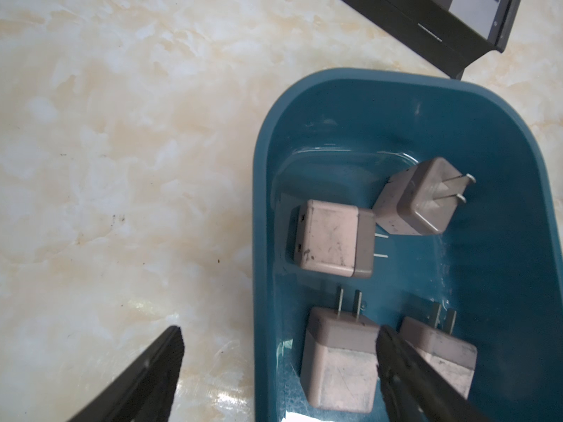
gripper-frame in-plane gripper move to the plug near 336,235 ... right by 0.033m / up by 0.009m
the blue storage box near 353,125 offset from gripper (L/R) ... right by 0.048m
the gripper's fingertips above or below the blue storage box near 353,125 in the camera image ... below
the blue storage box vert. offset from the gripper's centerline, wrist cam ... up by 0.062m
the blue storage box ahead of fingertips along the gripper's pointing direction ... 0.101m
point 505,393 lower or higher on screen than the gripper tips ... lower
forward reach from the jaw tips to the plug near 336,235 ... 0.058m
